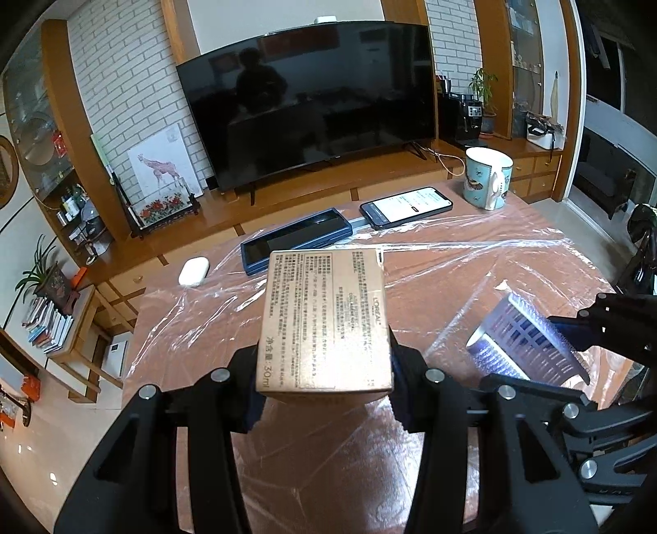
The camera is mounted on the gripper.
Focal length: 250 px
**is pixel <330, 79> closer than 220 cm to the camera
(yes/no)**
yes

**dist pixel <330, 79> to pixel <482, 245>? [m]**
about 1.083 m

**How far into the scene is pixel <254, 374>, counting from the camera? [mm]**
about 79 mm

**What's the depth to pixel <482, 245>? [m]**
about 0.297 m

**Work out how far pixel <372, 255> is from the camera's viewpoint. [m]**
about 0.099 m

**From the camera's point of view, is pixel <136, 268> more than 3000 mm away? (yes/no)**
no

